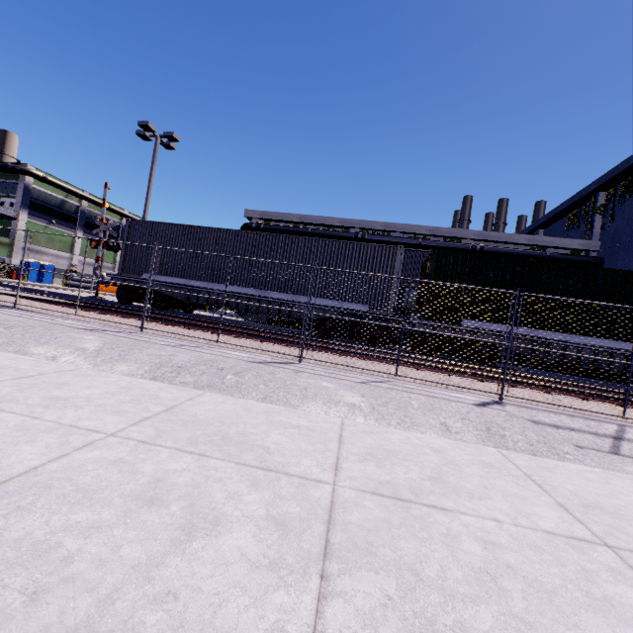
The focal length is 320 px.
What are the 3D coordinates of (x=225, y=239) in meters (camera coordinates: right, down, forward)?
(-3.91, -3.27, 13.52)

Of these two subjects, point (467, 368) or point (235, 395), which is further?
point (467, 368)

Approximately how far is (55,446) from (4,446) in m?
0.21

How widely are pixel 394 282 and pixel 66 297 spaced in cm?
1525

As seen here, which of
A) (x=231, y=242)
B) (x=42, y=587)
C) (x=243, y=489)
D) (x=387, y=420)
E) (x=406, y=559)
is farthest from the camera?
(x=231, y=242)

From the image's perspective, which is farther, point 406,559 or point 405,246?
point 405,246

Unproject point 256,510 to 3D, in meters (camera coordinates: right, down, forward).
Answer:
(-0.26, 0.86, 1.40)

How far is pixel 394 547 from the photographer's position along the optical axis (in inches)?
51.3

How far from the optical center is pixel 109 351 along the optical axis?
17.8 ft

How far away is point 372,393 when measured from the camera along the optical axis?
517 centimetres

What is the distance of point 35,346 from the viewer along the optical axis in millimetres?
5344

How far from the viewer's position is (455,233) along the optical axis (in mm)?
27703

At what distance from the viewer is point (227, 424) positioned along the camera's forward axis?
7.73 ft

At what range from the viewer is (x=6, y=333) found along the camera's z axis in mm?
5723

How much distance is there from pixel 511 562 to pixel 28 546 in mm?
1805

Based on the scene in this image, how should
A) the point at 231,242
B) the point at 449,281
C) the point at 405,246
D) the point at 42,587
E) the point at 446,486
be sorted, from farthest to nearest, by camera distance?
the point at 405,246 → the point at 231,242 → the point at 449,281 → the point at 446,486 → the point at 42,587

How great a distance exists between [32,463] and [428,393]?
562 centimetres

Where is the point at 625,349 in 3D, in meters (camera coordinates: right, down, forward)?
(10.04, 1.08, 10.28)

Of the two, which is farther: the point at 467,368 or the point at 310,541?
the point at 467,368

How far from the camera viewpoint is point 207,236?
539 inches

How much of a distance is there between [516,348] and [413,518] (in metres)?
11.5

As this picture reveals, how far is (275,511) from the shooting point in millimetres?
1414

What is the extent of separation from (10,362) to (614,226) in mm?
34395
